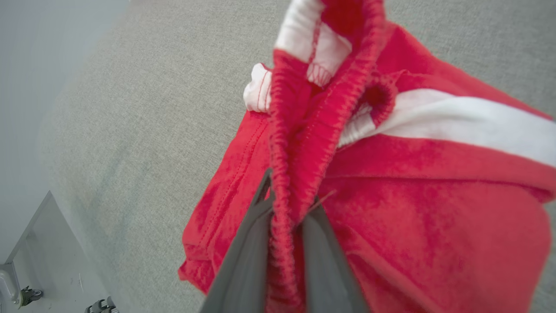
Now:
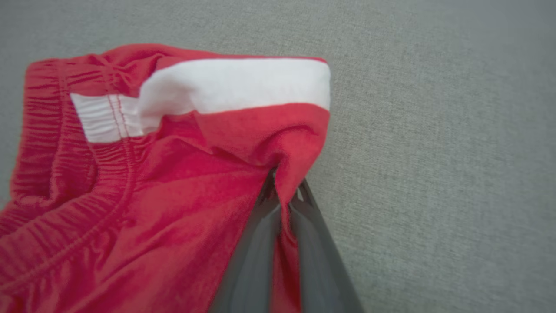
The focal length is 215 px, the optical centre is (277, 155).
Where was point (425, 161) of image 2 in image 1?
out of view
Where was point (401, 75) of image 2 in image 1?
out of view
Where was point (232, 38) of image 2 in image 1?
[510, 28]
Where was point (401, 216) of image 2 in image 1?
out of view
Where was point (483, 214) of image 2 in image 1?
out of view
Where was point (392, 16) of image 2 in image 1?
out of view
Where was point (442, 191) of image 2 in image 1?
out of view
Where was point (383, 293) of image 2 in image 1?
out of view
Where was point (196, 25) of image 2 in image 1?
[456, 12]
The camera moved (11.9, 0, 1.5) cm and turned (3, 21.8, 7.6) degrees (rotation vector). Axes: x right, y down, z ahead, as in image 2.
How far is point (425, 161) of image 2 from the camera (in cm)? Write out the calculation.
In image 1: out of view, so can't triangulate
Estimated depth ~ 12.9 cm
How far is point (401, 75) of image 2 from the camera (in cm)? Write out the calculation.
In image 1: out of view, so can't triangulate
Estimated depth ~ 15.4 cm
